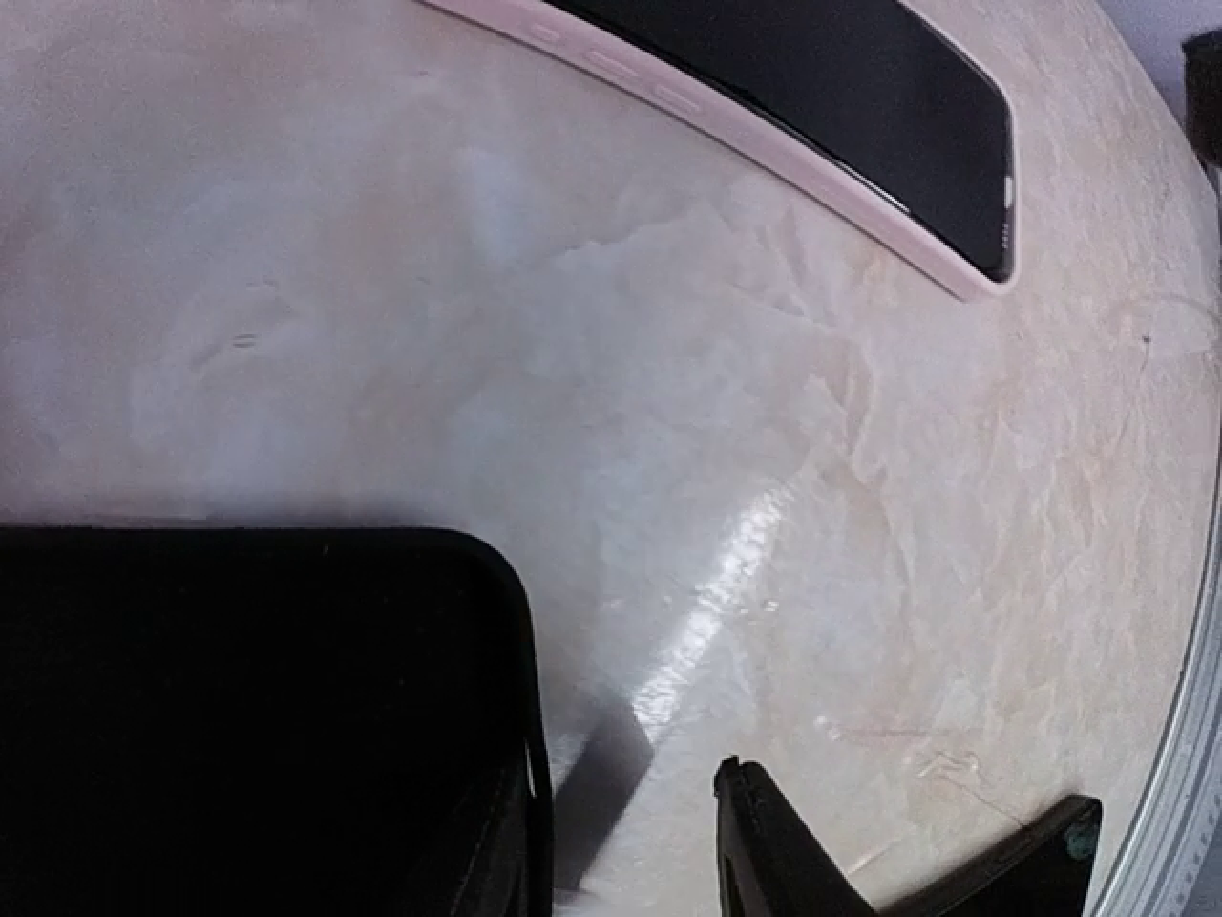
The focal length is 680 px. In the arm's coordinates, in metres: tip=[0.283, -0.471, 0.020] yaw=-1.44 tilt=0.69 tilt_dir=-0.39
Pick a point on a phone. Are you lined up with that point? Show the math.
Phone: pixel (846, 96)
Where the gripper would land, going straight down: (592, 770)
Error right in the image ≈ 0.057 m
Error up in the image ≈ 0.135 m
Image right, in the arm's axes = (cos(yaw), sin(yaw)) = (cos(-1.44), sin(-1.44)) = (0.130, -0.991)
Image up, in the arm's axes = (-sin(yaw), cos(yaw)) = (0.991, 0.130)
Move = error right × image right + error up × image up = 0.057 × (0.130, -0.991) + 0.135 × (0.991, 0.130) = (0.141, -0.039) m
New position = tip + move = (0.283, -0.471) + (0.141, -0.039) = (0.424, -0.510) m
Length of the move = √(0.141² + (-0.039)²) = 0.146 m
Lined up (within 0.02 m)? 0.146 ≥ 0.02, so no
